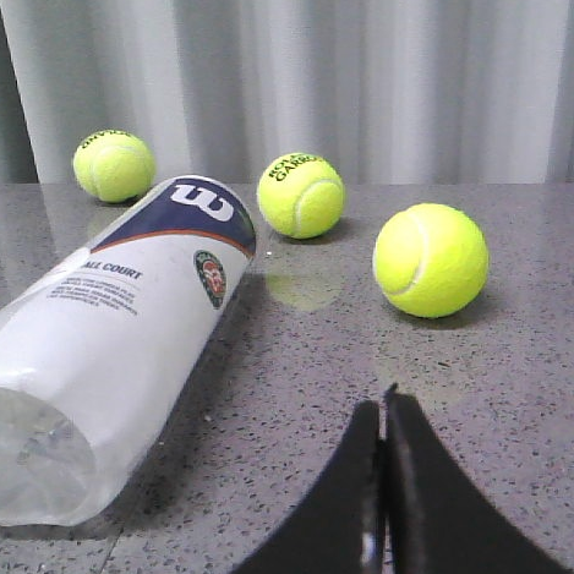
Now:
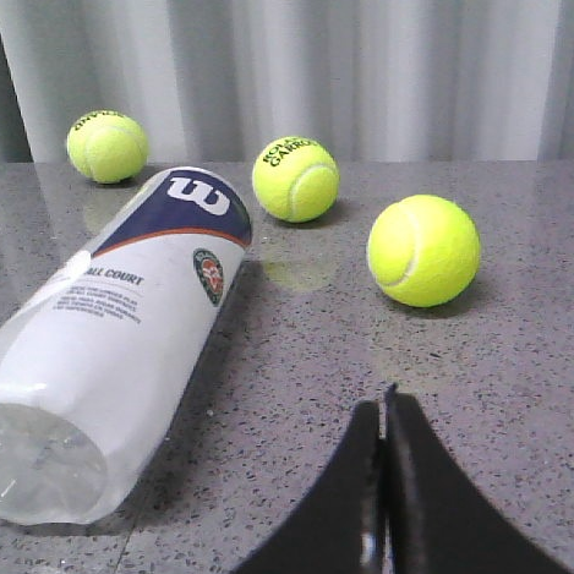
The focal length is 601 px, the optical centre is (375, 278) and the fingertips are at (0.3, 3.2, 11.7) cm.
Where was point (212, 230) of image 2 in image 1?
[215, 234]
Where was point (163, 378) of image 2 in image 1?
[159, 372]
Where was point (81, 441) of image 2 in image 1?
[68, 431]
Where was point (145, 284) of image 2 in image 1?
[143, 279]
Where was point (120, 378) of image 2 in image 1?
[113, 368]
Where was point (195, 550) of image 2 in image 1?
[186, 555]
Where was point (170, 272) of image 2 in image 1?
[170, 269]
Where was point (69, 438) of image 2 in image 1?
[55, 429]
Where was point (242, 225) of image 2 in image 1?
[246, 234]
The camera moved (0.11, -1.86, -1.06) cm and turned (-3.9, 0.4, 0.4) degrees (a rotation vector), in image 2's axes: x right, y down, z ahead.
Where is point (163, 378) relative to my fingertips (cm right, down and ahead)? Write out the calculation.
In image 1: (159, 372)
Lens distortion: small
With the camera's turn undone = (159, 372) rotated by (3.9, -0.4, -0.4) degrees = (157, 332)
Shift in y = 332 - 378 = -46 px
Pixels from centre = 332 - 278 = 54 px
Depth = (focal length * move down - pixels from centre * move ahead) / shift = (601 * (-1.86) - 54 * (-1.06)) / (-46) = (-1117.86 - (-57.24)) / (-46) = -1060.62 / (-46) = 23.1 cm
Right of the camera = (x - centre x) * depth / focal length = (163 - 375) * 23.1 / 601 = -8.1 cm
Down from the camera = (y - centre y) * depth / focal length = (378 - 278) * 23.1 / 601 = 3.8 cm
Offset = (right, down, depth) - fingertips = (-8.1, 3.8, 23.1) - (0.3, 3.2, 11.7) = (-8.4, 0.6, 11.4) cm
If I closed now, would that point be between the fingertips? no
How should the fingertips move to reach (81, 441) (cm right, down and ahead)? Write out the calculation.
In image 1: (68, 431)
Lens distortion: small
With the camera's turn undone = (68, 431) rotated by (3.9, -0.4, -0.4) degrees = (68, 391)
Shift in y = 391 - 441 = -50 px
Pixels from centre = 391 - 278 = 113 px
Depth = (focal length * move down - pixels from centre * move ahead) / shift = (601 * (-1.86) - 113 * (-1.06)) / (-50) = (-1117.86 - (-119.78)) / (-50) = -998.08 / (-50) = 20.0 cm
Right of the camera = (x - centre x) * depth / focal length = (81 - 375) * 20.0 / 601 = -9.8 cm
Down from the camera = (y - centre y) * depth / focal length = (441 - 278) * 20.0 / 601 = 5.4 cm
Offset = (right, down, depth) - fingertips = (-9.8, 5.4, 20.0) - (0.3, 3.2, 11.7) = (-10.1, 2.2, 8.3) cm
If I closed now, would that point be between the fingertips? no
